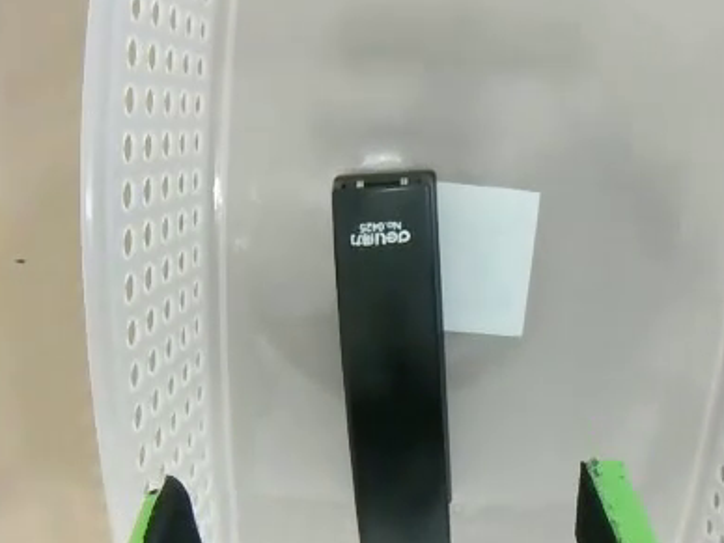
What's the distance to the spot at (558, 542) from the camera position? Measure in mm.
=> 239
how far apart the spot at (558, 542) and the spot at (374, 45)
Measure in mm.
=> 194
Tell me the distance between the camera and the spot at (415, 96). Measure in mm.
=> 210
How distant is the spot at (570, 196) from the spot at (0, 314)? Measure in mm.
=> 216
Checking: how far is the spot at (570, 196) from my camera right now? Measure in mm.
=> 213
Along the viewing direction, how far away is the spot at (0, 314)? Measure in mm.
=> 240
